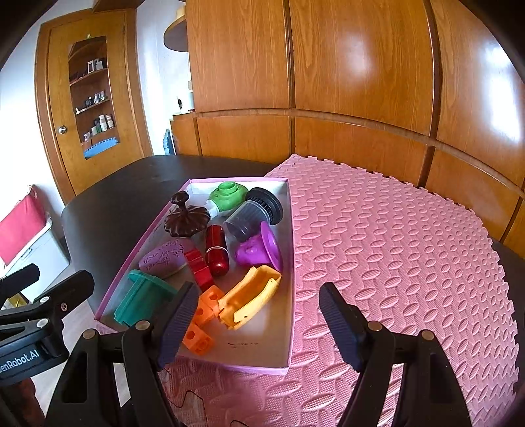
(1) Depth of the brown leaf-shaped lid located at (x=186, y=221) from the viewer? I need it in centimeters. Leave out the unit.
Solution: 24.6
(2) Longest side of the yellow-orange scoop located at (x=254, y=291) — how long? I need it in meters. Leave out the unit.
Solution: 0.069
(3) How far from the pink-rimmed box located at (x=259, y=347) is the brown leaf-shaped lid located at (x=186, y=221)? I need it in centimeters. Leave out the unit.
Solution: 17.2
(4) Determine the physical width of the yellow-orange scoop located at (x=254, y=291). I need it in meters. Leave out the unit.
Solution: 0.031
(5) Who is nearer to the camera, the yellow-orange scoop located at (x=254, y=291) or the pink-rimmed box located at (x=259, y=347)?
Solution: pink-rimmed box
